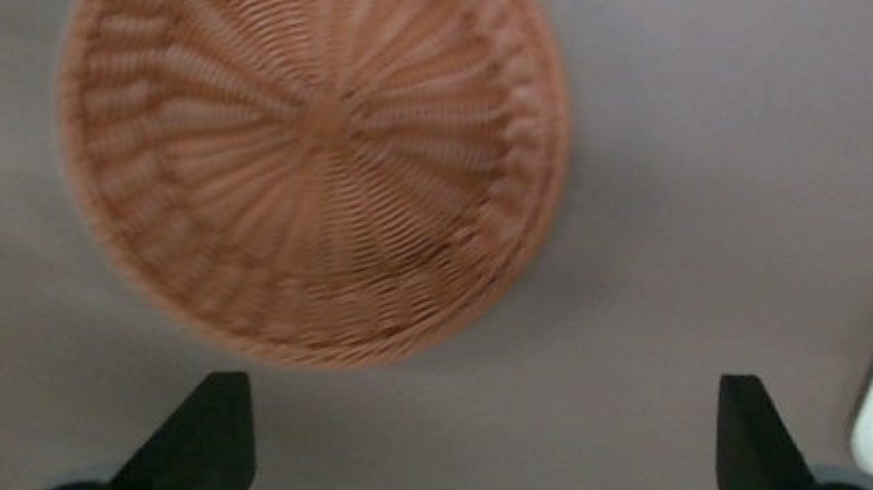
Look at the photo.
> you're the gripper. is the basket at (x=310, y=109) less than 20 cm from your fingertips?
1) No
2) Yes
1
